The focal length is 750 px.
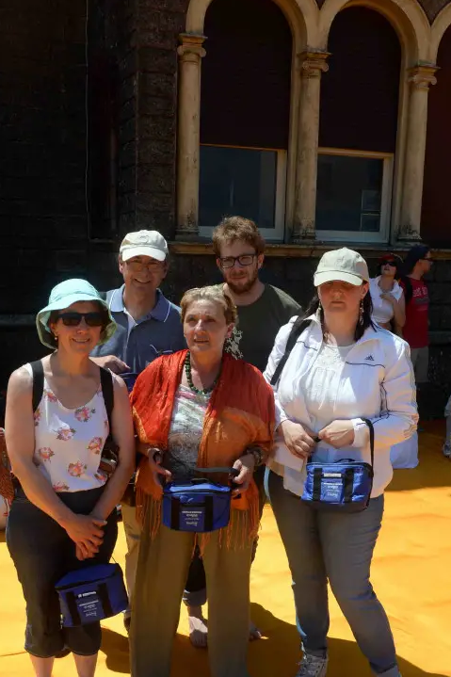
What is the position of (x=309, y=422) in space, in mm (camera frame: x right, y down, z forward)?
(331, 332, 2949)

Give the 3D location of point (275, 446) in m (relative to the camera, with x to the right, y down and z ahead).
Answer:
(0.20, 0.44, 3.01)

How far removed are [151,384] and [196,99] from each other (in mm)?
5269

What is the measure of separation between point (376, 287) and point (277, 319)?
3.95 meters

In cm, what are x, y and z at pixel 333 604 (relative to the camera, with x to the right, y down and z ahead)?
(61, 150, 414)

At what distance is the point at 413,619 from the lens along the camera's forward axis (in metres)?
3.99

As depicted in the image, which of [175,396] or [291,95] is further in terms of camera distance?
[291,95]

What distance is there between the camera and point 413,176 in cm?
872

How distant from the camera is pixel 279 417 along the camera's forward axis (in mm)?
3019

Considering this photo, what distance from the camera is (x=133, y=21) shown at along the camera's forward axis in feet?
24.3

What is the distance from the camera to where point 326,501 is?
2.76 m

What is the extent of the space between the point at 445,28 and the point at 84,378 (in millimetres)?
7566

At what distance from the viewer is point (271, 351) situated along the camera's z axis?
11.1ft

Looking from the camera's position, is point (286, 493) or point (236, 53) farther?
point (236, 53)

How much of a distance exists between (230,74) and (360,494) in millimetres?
6186

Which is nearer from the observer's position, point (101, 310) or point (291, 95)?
point (101, 310)

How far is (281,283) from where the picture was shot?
26.5 feet

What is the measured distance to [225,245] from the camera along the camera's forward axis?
3414 millimetres

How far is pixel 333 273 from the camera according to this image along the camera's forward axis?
9.32 feet

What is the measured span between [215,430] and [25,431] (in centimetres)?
70

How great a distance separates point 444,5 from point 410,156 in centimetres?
171
